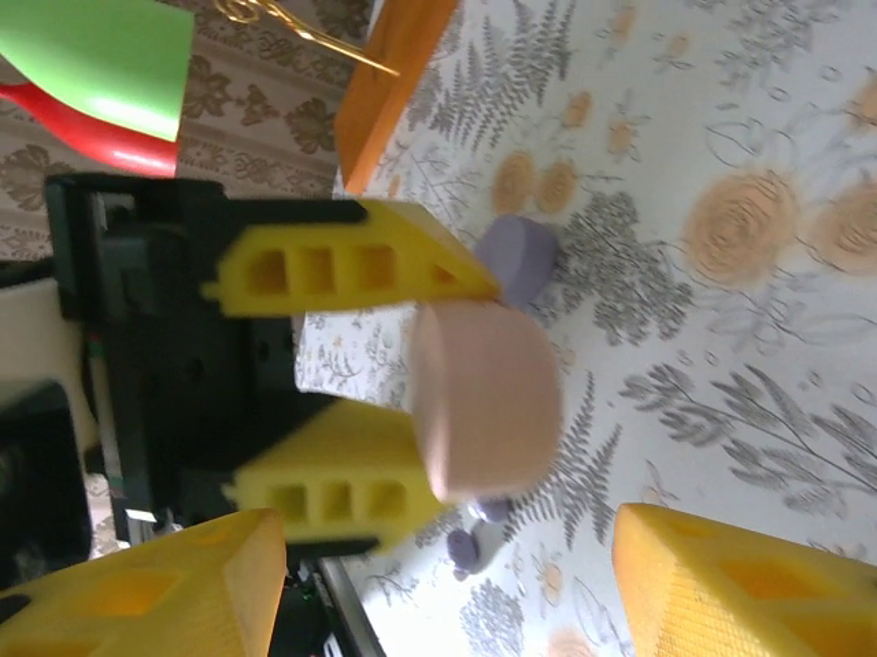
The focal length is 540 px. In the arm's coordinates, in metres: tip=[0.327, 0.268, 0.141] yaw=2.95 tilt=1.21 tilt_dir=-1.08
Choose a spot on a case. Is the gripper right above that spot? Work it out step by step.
Case: at (487, 404)
Where the gripper would land: (819, 526)
Gap right in the picture: about 0.000 m
Gap up in the picture: about 0.023 m
Picture right, in the arm's axes = (cos(yaw), sin(yaw)) = (cos(2.95), sin(2.95)) = (-0.982, 0.190)
Picture up, in the arm's axes = (-sin(yaw), cos(yaw)) = (-0.190, -0.982)
Move = gap right * picture right + gap up * picture up = 0.000 * (-0.982, 0.190) + 0.023 * (-0.190, -0.982) = (-0.004, -0.023) m
New position = tip + move = (0.327, 0.268) + (-0.004, -0.023) = (0.323, 0.245) m
Distance to move = sqrt((-0.004)^2 + (-0.023)^2) = 0.023 m
Lined up (within 0.02 m)? 0.023 >= 0.02, so no
